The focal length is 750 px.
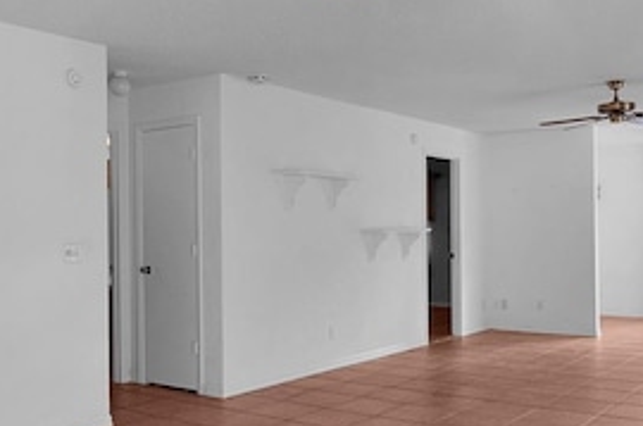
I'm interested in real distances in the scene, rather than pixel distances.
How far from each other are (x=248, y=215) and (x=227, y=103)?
2.80 feet

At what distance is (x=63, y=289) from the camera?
4.56 m

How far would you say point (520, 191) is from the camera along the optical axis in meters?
8.98

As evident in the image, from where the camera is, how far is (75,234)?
15.3 ft

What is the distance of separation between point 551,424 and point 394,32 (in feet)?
8.56

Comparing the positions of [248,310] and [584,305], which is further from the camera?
[584,305]

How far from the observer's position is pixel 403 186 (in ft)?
25.1

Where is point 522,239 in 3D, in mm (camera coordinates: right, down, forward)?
(2433, 331, 8950)

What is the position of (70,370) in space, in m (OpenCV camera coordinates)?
(-1.53, 0.97, 4.56)

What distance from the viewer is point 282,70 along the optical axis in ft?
18.1

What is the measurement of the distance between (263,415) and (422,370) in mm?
2048

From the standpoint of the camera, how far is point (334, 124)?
6.71 m

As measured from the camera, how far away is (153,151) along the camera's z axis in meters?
6.09

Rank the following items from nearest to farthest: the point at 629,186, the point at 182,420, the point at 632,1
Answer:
the point at 632,1
the point at 182,420
the point at 629,186

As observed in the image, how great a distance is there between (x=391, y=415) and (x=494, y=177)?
4899mm

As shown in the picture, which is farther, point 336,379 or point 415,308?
point 415,308

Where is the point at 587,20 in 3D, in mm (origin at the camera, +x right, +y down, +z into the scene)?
(1517, -1089, 4297)

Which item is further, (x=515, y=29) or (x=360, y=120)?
(x=360, y=120)

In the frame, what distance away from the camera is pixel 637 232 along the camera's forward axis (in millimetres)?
10418

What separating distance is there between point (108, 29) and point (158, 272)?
2182 mm

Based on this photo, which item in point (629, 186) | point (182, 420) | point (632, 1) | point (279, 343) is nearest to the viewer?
point (632, 1)

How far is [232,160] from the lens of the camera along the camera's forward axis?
5.68 meters

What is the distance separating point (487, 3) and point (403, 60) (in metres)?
1.31
